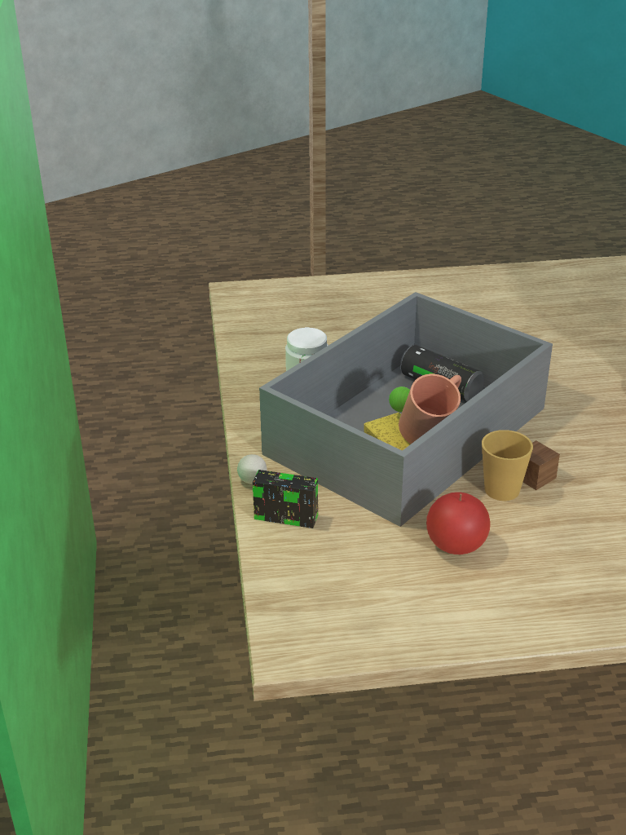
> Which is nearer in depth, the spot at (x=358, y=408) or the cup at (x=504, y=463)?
cup at (x=504, y=463)
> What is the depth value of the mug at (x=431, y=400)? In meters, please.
1.65
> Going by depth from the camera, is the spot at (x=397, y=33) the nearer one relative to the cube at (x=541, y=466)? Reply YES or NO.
NO
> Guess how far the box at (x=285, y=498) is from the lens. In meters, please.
1.52
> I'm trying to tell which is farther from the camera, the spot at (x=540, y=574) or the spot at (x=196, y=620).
spot at (x=196, y=620)
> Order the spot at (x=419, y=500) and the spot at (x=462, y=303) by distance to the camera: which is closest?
spot at (x=419, y=500)
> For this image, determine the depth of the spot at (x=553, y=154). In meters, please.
4.35
